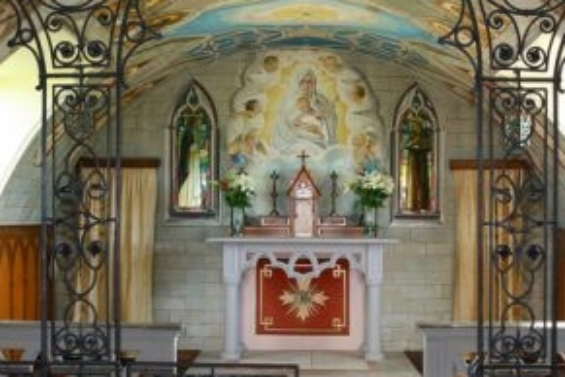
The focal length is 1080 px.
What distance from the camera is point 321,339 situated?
1299cm

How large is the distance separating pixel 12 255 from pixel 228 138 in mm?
3520

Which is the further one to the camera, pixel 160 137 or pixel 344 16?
pixel 160 137

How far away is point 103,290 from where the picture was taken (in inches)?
527

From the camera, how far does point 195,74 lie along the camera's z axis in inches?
545

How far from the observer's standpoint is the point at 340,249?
1259cm

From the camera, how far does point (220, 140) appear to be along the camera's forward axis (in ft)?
45.6

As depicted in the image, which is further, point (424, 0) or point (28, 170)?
point (28, 170)

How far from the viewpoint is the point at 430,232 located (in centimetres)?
1404

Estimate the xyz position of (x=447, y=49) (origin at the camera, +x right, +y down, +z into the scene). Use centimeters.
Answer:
(175, -146, 1147)

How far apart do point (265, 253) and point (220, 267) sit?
163 cm

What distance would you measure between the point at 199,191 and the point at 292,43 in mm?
2273

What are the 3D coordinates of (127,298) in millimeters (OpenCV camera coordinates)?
(-1935, 1372, 13538)

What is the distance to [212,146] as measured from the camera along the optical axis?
1388cm

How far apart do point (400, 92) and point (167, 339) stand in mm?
6739

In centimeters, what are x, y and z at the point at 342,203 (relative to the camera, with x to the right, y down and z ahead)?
(78, 19, 1394)

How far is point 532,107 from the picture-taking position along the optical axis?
5697 millimetres

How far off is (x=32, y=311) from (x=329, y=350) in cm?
352

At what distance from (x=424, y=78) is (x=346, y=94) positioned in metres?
1.00

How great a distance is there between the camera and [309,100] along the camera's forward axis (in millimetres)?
13795
